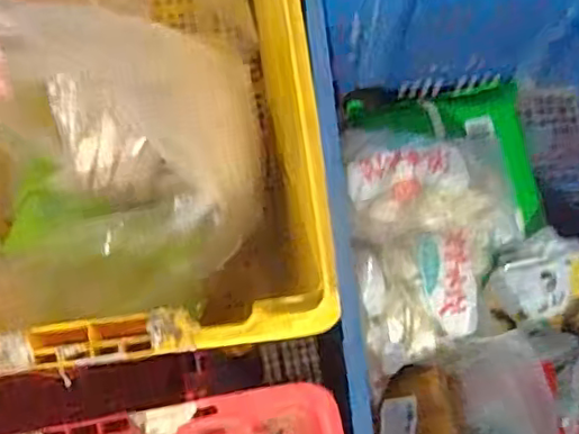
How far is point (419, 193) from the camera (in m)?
0.692
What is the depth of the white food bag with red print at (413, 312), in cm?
70.5
